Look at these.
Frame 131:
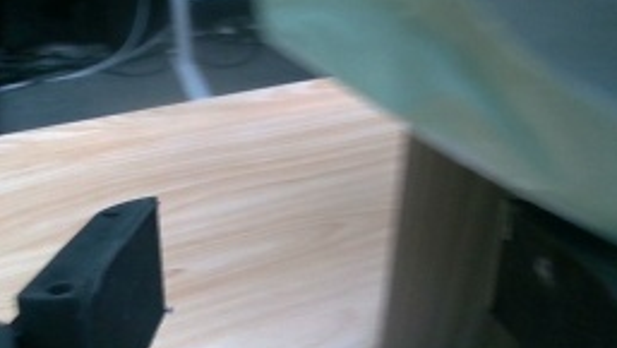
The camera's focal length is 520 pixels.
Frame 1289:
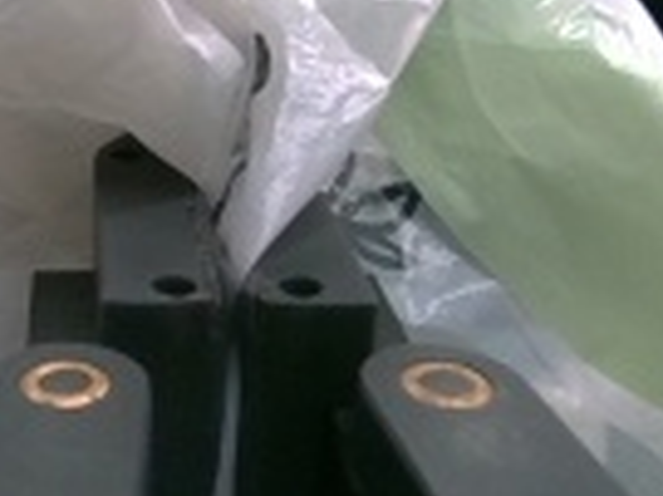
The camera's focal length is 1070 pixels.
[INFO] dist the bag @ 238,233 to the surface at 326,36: 2.1 centimeters.
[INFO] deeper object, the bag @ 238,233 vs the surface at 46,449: The bag @ 238,233.
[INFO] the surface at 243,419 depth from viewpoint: 8.7 centimeters.
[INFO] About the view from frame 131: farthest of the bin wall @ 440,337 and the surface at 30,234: The surface at 30,234.
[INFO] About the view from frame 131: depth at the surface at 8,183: 32.8 centimeters.
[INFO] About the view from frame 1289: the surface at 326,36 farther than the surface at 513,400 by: 2.3 centimeters.
